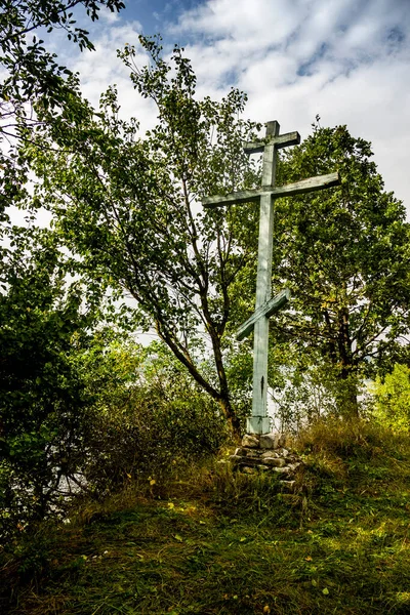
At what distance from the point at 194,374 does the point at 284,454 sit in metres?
3.72

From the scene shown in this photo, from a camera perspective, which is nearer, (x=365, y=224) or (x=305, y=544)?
(x=305, y=544)

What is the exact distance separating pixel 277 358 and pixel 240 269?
13.5 ft

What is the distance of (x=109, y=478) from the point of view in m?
5.77

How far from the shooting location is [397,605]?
2.82 meters

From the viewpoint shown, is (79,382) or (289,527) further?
(79,382)

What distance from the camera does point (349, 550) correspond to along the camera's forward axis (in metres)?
3.69

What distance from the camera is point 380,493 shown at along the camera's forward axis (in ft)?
17.6

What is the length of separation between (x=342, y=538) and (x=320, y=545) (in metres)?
0.34

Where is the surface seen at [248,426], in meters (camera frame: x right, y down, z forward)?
(0.60, 1.65, 5.67)

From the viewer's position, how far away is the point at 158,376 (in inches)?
351

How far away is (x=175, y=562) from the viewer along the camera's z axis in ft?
10.9

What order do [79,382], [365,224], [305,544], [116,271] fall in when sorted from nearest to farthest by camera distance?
[305,544], [79,382], [116,271], [365,224]

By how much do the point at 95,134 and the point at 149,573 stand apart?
3.85 meters

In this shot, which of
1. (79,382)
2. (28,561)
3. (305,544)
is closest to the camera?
(28,561)

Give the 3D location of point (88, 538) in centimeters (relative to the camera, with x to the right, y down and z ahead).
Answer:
(-107, 212, 376)

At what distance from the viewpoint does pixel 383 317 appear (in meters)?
12.2

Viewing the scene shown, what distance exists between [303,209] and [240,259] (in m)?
4.76

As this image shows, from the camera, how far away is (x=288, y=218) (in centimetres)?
1093

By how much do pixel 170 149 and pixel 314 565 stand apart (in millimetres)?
7851

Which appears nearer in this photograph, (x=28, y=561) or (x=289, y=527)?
(x=28, y=561)

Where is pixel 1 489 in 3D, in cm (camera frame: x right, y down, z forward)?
(-159, 142, 320)

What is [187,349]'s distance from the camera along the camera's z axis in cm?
916
